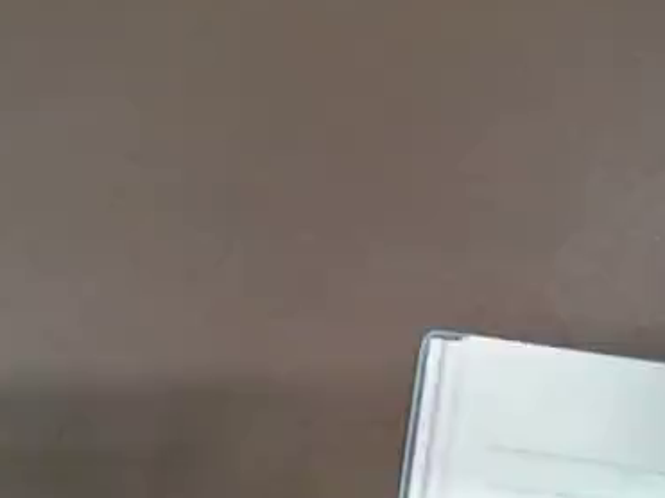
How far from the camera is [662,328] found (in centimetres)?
14.4

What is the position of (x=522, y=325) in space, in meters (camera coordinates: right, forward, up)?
(0.041, 0.148, -0.017)

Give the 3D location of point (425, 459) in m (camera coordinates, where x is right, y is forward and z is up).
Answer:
(0.020, 0.144, -0.045)

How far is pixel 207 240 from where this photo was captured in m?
0.159

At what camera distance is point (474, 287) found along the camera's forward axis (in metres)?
0.151

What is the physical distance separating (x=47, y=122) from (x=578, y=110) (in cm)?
12.0

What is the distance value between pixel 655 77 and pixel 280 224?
3.50 inches

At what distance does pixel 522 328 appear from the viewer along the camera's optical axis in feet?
0.486

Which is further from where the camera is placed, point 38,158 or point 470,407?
point 38,158

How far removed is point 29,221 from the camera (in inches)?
6.49

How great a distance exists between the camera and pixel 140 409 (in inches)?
6.15

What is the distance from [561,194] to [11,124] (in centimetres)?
12.6

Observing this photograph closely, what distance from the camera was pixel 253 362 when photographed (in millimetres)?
154

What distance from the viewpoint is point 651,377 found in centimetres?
13.6

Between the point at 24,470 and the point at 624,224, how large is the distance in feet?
0.474

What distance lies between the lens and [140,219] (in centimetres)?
16.2

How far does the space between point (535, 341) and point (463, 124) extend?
0.165 feet

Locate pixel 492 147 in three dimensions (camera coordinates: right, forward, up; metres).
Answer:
(0.035, 0.154, 0.022)

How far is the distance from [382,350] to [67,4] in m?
0.108
